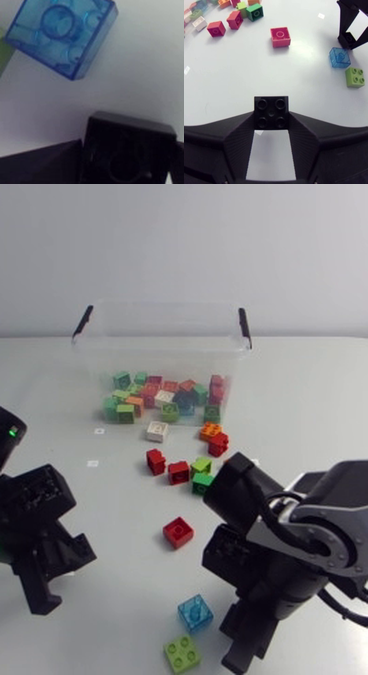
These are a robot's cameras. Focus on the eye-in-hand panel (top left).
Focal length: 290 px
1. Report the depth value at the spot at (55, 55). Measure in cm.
10.0 centimeters
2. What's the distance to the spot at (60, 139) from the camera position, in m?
0.126 meters
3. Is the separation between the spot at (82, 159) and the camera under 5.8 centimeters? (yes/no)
no
